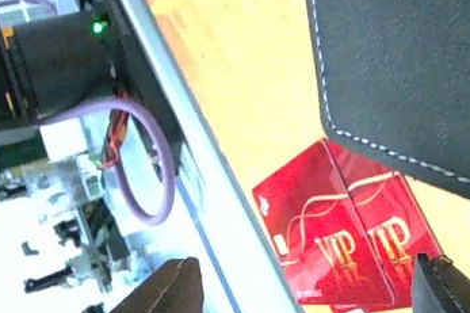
[request] Tell me the sideways offset of the red card at (321,243) relative to the end effector. Reply in plain English.
[reply] The side offset from the fingertips to the red card at (321,243) works out to 0.005 meters to the right.
